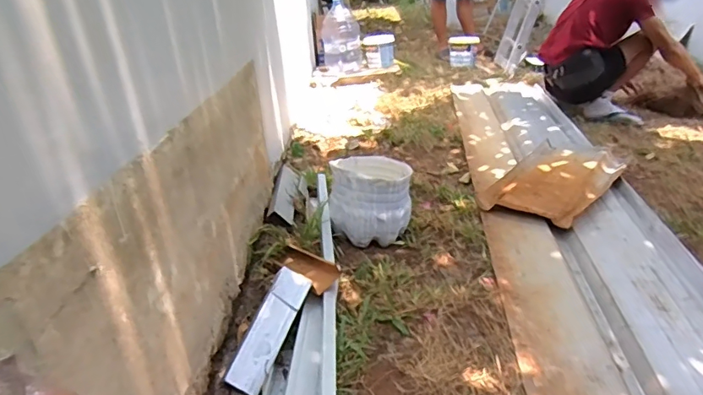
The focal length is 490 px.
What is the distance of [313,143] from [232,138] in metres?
1.072

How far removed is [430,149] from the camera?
6.936ft

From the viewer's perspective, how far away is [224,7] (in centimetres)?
115.6

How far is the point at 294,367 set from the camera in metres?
0.937

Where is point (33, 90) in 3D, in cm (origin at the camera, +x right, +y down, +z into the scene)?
(-30.3, -10.2, 46.7)

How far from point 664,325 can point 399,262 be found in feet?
2.080

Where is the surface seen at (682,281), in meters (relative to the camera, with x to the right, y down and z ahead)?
(0.803, 0.204, 1.192)

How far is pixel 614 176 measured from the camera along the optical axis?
1.619 m

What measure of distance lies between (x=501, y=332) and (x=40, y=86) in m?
0.981

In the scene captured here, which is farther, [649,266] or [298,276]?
[649,266]

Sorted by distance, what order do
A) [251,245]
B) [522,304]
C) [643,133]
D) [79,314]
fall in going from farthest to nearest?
[643,133] > [251,245] > [522,304] > [79,314]

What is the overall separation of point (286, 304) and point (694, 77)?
82.93 inches

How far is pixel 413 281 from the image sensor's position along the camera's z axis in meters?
1.278

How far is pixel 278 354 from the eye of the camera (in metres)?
1.006

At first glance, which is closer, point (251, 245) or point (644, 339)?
point (644, 339)

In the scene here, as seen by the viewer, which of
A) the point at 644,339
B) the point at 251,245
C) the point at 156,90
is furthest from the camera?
the point at 251,245

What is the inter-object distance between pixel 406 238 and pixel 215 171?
66.4cm

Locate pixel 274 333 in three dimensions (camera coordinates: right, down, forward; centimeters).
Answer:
(-16.0, 28.2, 101.4)

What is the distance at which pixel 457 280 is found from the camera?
1.288 metres

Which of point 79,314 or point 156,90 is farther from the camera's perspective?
point 156,90

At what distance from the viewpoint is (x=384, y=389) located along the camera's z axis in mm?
985

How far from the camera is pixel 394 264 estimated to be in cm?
136.3

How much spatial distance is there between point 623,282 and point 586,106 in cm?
132.0
